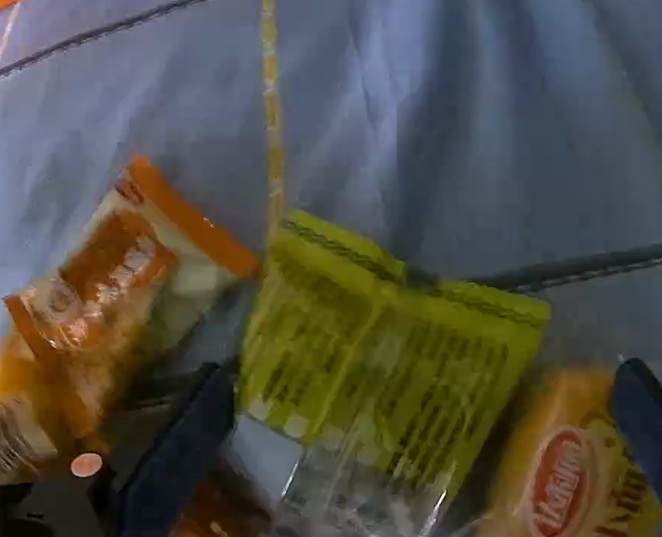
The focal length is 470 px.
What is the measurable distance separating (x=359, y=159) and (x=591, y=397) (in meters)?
0.103

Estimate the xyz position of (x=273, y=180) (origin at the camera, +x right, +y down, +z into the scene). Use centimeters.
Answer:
(-2.0, -2.9, 15.6)

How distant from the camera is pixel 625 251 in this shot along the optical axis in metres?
0.136

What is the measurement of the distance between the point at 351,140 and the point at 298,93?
0.095 feet

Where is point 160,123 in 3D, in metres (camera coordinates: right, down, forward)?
(-0.069, -0.054, 0.169)

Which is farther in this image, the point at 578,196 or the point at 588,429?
the point at 578,196

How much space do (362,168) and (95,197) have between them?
4.21 inches

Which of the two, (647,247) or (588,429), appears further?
(647,247)

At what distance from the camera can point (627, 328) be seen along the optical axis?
0.421ft

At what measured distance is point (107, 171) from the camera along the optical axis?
171mm

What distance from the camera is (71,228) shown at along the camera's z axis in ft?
0.555

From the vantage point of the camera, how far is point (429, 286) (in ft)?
0.425

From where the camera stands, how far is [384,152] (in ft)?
0.499

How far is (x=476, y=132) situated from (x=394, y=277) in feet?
0.198

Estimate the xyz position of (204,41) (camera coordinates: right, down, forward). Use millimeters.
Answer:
(-58, -93, 177)

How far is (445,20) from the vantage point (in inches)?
6.43

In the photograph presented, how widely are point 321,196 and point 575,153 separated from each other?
0.091 metres

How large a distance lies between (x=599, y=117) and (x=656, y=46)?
0.063 meters

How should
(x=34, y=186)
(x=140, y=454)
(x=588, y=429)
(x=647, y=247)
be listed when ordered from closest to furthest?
1. (x=140, y=454)
2. (x=588, y=429)
3. (x=647, y=247)
4. (x=34, y=186)

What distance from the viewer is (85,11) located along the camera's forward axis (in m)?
0.191

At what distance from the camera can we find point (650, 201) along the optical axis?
139mm

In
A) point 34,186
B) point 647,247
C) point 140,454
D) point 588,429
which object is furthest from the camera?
point 34,186

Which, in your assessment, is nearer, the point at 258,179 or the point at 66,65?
the point at 258,179
